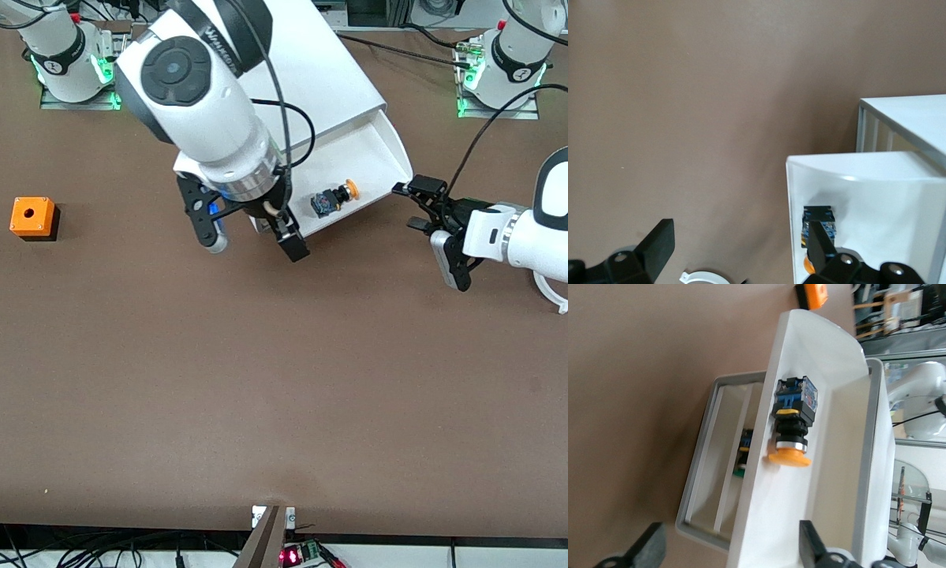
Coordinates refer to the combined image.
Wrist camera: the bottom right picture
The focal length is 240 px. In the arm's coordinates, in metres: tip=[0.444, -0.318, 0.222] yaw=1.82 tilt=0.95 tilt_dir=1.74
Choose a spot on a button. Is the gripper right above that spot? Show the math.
Button: at (793, 427)
Spot straight below the gripper: (589, 472)
Error right in the image: about 0.084 m
Error up in the image: about 0.060 m
Image right, in the arm's axes = (cos(yaw), sin(yaw)) = (cos(1.82), sin(1.82)) = (-0.247, 0.969)
Image up, in the arm's axes = (-sin(yaw), cos(yaw)) = (-0.969, -0.247)
Move = error right * image right + error up * image up = 0.084 * (-0.247, 0.969) + 0.060 * (-0.969, -0.247) = (-0.079, 0.067) m
Target = tip + move = (0.444, -0.318) + (-0.079, 0.067) = (0.365, -0.251) m
Length of the move = sqrt((-0.079)^2 + 0.067^2) = 0.104 m
Lined up (within 0.02 m)? 0.104 >= 0.02, so no
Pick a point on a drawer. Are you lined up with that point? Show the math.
Drawer: at (828, 472)
Spot straight below the gripper: (589, 472)
Error right in the image: about 0.204 m
Error up in the image: about -0.015 m
Image right, in the arm's axes = (cos(yaw), sin(yaw)) = (cos(1.82), sin(1.82)) = (-0.247, 0.969)
Image up, in the arm's axes = (-sin(yaw), cos(yaw)) = (-0.969, -0.247)
Move = error right * image right + error up * image up = 0.204 * (-0.247, 0.969) + (-0.015) * (-0.969, -0.247) = (-0.036, 0.201) m
Target = tip + move = (0.444, -0.318) + (-0.036, 0.201) = (0.408, -0.117) m
Length of the move = sqrt((-0.036)^2 + 0.201^2) = 0.204 m
Lined up (within 0.02 m)? 0.204 >= 0.02, so no
